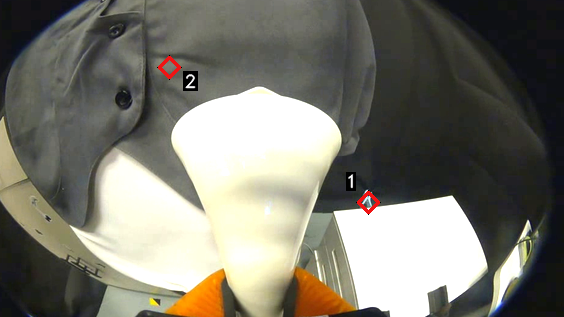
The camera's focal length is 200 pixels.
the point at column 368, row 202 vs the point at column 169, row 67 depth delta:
1084 millimeters.
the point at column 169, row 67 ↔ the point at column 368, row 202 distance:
1326 millimeters.
